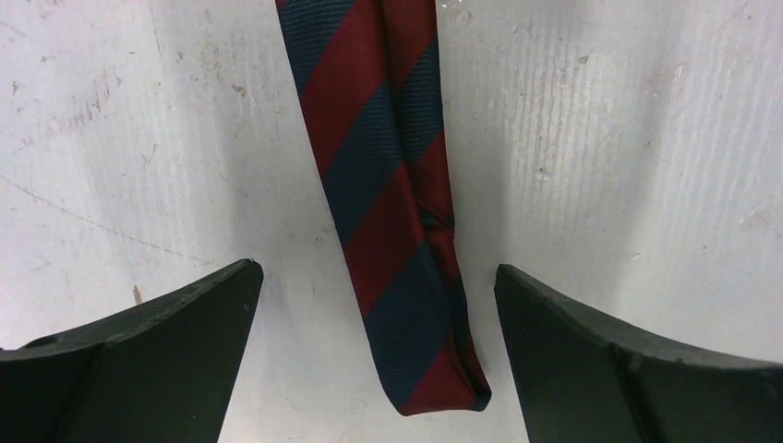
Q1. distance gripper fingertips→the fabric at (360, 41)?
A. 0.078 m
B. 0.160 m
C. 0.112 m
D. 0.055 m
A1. A

